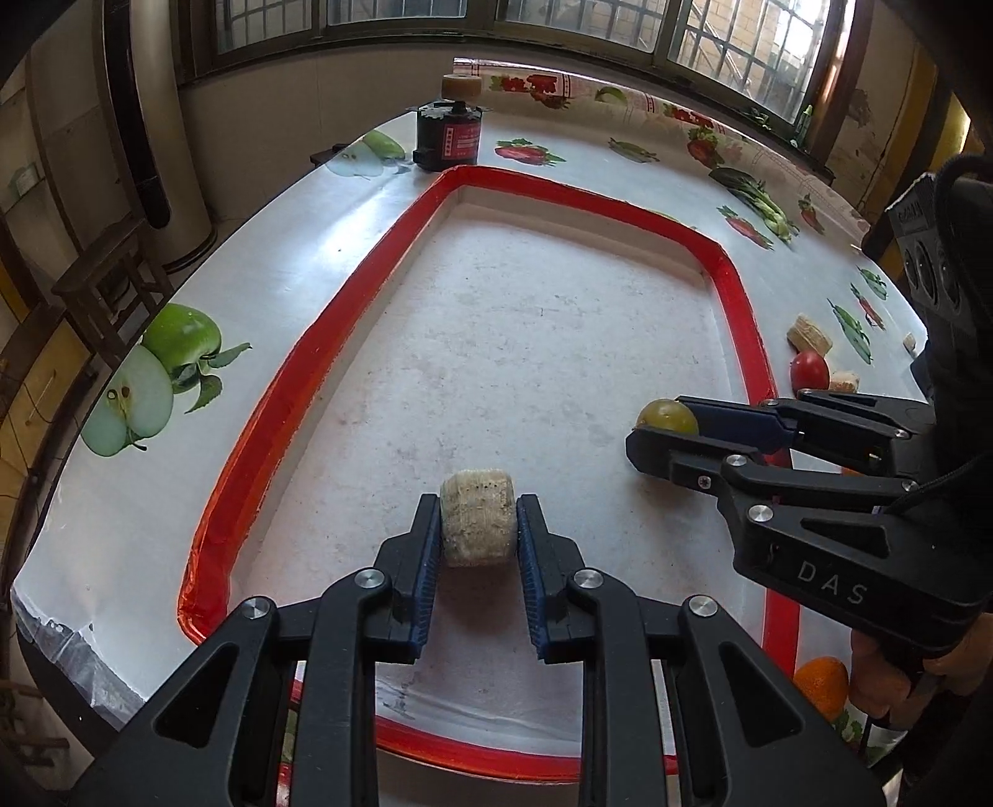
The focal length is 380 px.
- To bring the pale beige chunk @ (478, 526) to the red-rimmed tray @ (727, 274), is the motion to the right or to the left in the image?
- right
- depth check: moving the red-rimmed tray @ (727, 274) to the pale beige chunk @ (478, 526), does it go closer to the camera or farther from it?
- closer
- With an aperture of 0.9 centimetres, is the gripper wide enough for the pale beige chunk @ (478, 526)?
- no
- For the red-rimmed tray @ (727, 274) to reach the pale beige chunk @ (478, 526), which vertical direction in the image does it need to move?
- down
